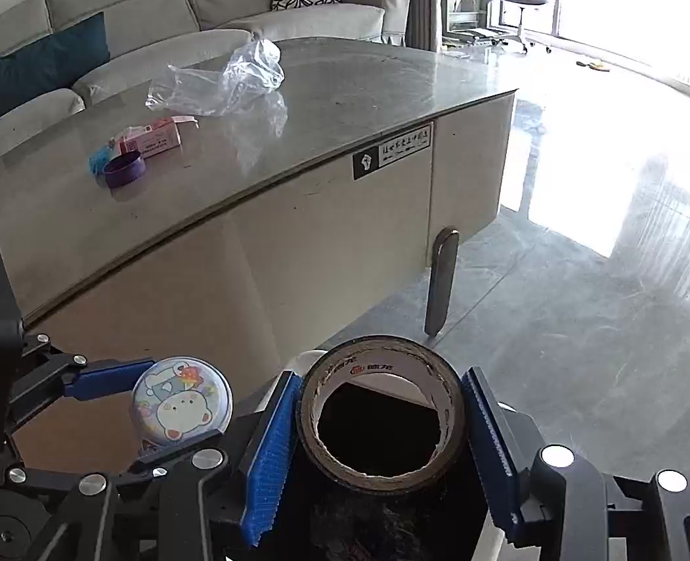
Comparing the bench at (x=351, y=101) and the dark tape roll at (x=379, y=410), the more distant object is the bench.
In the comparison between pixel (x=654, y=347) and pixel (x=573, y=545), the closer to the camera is pixel (x=573, y=545).
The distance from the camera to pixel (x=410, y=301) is seventy-eight centimetres.
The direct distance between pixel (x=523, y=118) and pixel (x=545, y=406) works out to one hundred thirty-five centimetres.
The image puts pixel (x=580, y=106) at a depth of one hundred sixty-five centimetres.
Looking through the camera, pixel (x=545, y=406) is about fifty-seven centimetres away.
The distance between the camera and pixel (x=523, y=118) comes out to one hundred forty-nine centimetres.
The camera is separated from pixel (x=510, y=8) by three hundred two centimetres.
